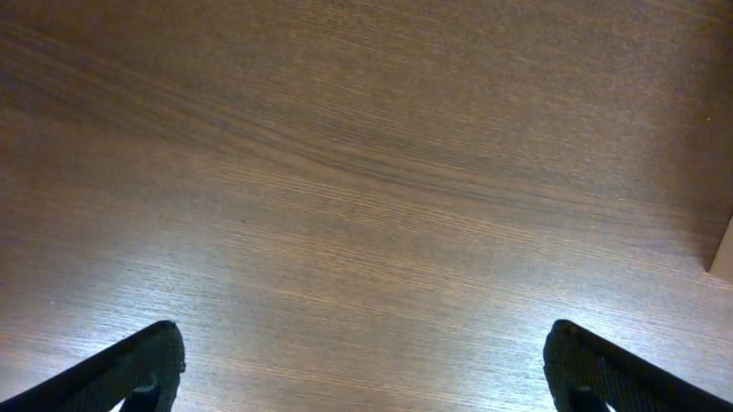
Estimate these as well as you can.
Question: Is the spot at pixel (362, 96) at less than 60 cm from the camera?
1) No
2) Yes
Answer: 2

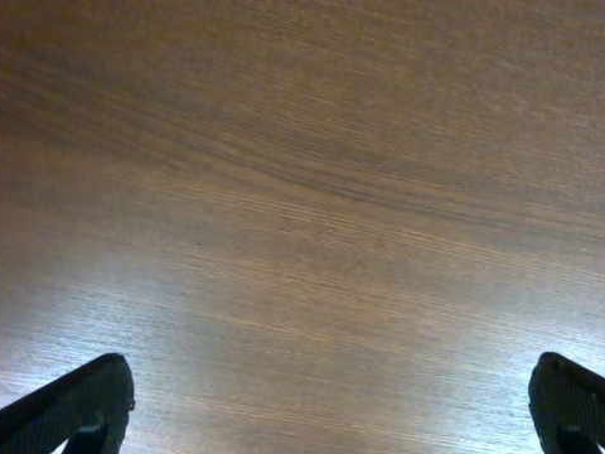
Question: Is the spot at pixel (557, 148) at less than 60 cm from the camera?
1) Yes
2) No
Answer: 1

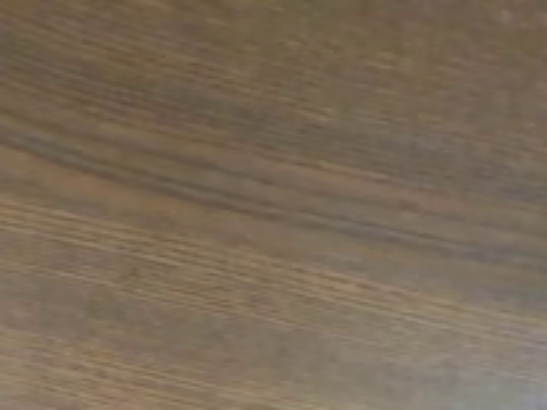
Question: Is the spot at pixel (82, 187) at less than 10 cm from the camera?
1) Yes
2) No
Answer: 2

